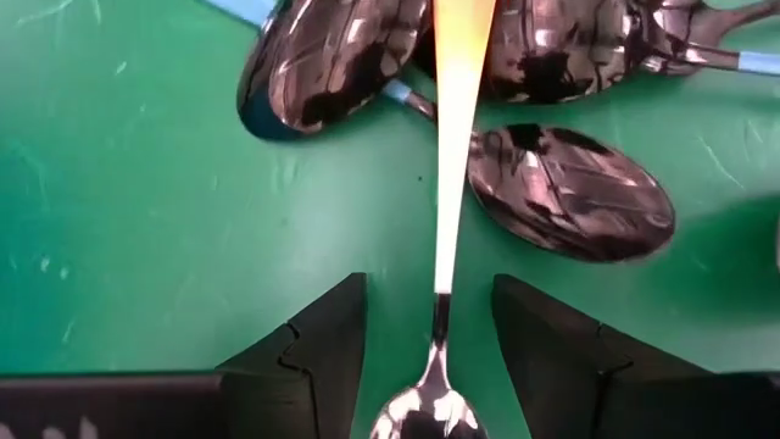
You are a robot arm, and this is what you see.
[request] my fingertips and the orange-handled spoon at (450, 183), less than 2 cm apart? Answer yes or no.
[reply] no
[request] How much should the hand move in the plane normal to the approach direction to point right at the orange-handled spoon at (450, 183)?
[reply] 0.5 cm right and 2.9 cm up
